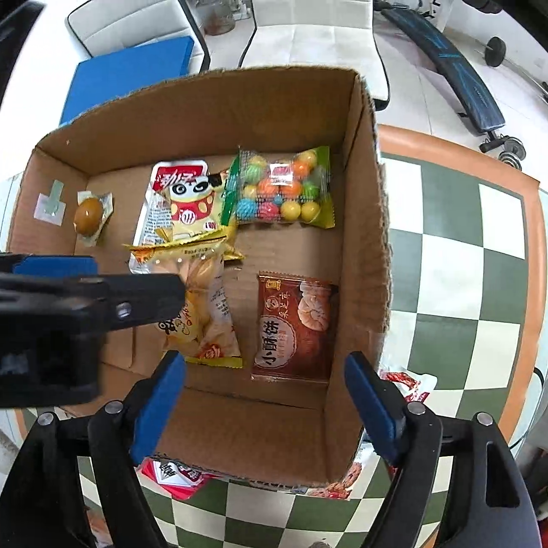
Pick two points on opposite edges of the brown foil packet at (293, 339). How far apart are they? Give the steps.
Physical span ≈ 8.9 cm
Opposite edges: (291, 378), (298, 276)
Span in pixels = √((298 - 291)² + (378 - 276)²) = 102 px
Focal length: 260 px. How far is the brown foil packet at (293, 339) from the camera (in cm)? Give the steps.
Distance from the camera = focal length · physical span / span in pixels = 260 · 8.9 / 102 = 22.7 cm
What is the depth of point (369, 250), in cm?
13.0
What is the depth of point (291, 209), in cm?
20.7
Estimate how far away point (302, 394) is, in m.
0.21
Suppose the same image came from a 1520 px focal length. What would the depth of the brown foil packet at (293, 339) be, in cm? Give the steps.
Distance from the camera = focal length · physical span / span in pixels = 1520 · 8.9 / 102 = 132.6 cm
